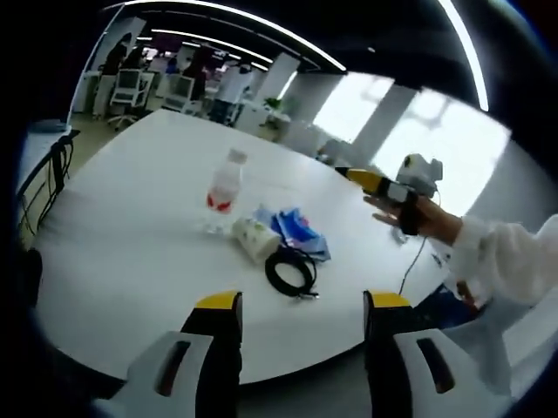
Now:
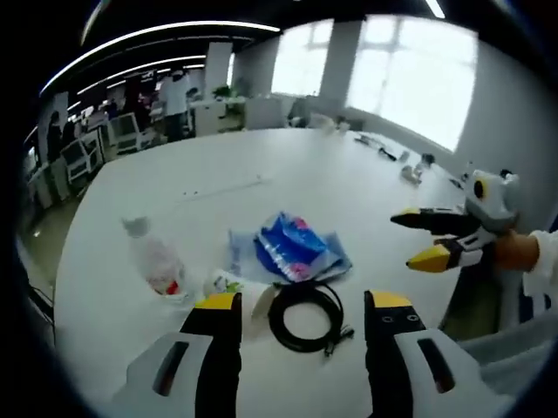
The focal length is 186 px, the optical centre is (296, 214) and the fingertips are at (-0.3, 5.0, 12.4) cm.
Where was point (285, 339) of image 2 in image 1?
[272, 279]
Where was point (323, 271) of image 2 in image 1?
[310, 252]
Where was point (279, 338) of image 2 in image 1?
[269, 278]
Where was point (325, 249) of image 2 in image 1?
[318, 236]
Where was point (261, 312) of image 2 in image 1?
[263, 255]
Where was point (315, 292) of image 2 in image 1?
[301, 261]
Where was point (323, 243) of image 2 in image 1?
[317, 234]
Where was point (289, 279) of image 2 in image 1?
[287, 245]
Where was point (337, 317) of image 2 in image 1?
[310, 281]
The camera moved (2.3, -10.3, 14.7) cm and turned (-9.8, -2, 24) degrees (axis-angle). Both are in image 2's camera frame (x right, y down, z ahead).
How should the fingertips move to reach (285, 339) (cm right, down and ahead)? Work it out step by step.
Same point in image 1: (272, 279)
Lens distortion: too large to triangulate
Depth by eye ≈ 21.1 cm
Right of the camera ≈ -1.5 cm
Down from the camera ≈ 16.9 cm
From the fingertips = (right, down, depth) - fingertips = (-1.5, 16.9, 21.1) - (-0.3, 5.0, 12.4) = (-1.2, 11.9, 8.7) cm
Is that point where the fingertips would close? no
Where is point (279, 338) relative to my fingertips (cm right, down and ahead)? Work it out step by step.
Same point in image 1: (269, 278)
Lens distortion: too large to triangulate
Depth by eye ≈ 21.2 cm
Right of the camera ≈ -2.3 cm
Down from the camera ≈ 16.9 cm
From the fingertips = (right, down, depth) - fingertips = (-2.3, 16.9, 21.2) - (-0.3, 5.0, 12.4) = (-2.0, 11.9, 8.8) cm
Is that point where the fingertips would close? no
